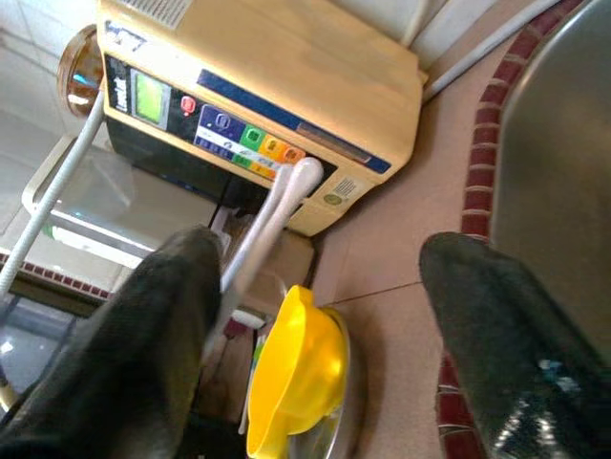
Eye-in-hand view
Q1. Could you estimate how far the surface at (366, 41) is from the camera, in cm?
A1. Maybe 36.8 cm.

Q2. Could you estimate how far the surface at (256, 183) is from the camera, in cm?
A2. Maybe 43.0 cm.

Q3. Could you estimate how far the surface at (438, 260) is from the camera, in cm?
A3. Maybe 9.2 cm.

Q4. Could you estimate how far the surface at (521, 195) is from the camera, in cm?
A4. Maybe 27.4 cm.

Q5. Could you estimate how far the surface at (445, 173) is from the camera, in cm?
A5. Maybe 31.4 cm.

